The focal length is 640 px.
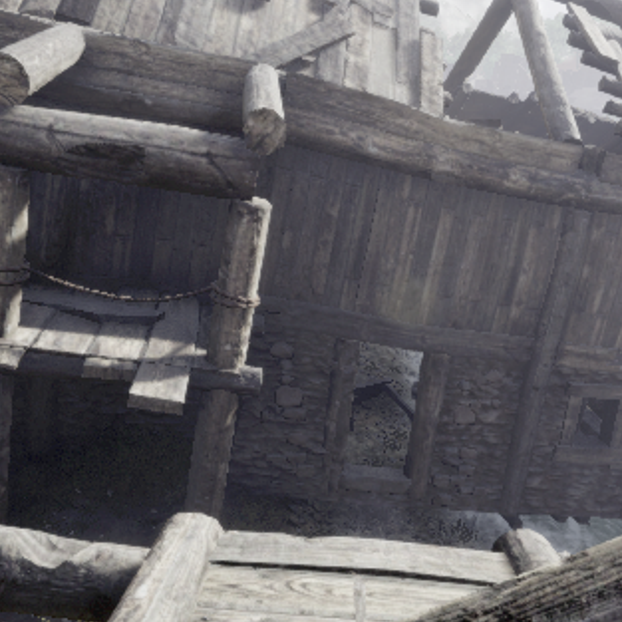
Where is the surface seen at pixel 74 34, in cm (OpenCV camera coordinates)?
(-261, -306, 820)

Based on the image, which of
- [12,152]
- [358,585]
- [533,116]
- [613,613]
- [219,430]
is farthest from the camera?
[533,116]

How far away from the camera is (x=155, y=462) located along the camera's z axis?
9.08 meters

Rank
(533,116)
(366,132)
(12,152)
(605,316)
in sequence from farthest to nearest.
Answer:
(533,116)
(605,316)
(366,132)
(12,152)

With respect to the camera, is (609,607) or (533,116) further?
(533,116)

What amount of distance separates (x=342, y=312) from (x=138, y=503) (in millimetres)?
3838

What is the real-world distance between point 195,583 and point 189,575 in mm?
54

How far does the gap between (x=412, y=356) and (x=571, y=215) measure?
998 centimetres

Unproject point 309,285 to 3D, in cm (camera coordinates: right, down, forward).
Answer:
(2, -31, 930)

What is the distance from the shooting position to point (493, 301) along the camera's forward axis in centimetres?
962

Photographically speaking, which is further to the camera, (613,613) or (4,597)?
(4,597)

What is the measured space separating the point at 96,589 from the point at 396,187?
668cm

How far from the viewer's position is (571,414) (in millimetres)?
10127

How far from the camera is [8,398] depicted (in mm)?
7146

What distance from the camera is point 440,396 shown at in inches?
387

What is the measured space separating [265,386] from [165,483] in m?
2.02

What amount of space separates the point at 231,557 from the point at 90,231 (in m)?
6.14

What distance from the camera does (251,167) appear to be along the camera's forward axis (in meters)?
6.64

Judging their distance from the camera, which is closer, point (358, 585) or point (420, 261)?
point (358, 585)

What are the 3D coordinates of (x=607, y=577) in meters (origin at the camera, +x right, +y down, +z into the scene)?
(0.69, 0.62, 1.34)

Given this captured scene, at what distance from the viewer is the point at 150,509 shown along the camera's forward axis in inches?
335

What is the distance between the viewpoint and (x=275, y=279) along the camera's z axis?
30.3 ft

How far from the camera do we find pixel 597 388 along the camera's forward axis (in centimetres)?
1005
